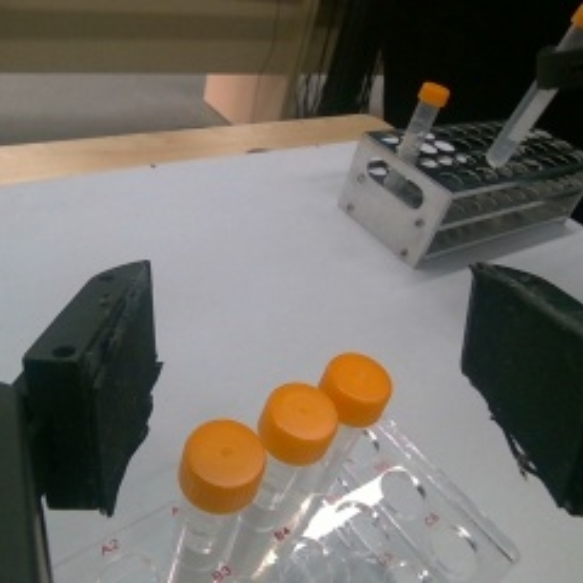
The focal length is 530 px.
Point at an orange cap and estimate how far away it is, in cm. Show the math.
Location: (224, 453)
Edge pixels: (222, 421), (222, 513)
Size in the image = 513 - 421 = 92 px
Actual size ≈ 2.2 cm
Distance from the camera = focal length * actual size / size in the image = 530 * 2.2 / 92 = 12.7 cm
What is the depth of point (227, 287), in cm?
37.2
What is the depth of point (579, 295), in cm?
45.5
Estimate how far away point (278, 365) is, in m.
0.326
